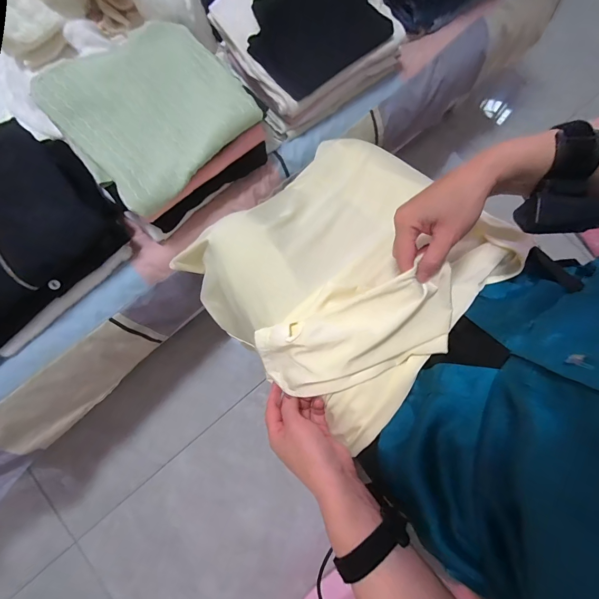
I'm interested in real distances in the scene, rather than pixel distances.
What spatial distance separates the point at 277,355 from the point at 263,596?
80.2 centimetres

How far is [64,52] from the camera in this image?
0.614 m

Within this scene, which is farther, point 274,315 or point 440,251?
point 274,315

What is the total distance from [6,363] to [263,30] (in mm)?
682

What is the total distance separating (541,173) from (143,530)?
3.539 ft

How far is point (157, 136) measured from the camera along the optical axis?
491 mm

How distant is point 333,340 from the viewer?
1.147 feet

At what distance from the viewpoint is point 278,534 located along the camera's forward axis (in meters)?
0.836

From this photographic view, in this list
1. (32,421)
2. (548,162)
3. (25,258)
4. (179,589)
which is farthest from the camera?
(179,589)

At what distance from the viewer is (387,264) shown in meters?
0.407

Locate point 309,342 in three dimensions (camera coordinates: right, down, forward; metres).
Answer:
(0.010, 0.046, 0.350)

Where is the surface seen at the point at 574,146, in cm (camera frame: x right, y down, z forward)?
(23.5, -13.0, 28.2)

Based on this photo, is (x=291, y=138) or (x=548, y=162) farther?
(x=291, y=138)

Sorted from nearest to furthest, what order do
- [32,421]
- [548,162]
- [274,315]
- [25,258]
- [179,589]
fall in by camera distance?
[548,162], [274,315], [25,258], [32,421], [179,589]

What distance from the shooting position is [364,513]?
11.93 inches

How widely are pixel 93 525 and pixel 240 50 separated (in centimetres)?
112.7

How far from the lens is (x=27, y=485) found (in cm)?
85.2

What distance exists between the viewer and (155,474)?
33.88 inches

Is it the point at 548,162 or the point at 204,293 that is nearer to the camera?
the point at 548,162

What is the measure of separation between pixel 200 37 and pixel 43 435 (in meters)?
0.808

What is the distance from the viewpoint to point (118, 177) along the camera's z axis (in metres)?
0.460

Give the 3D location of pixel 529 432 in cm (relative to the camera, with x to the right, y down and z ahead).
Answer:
(16.3, 9.4, 23.5)

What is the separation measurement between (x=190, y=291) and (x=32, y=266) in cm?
23.7
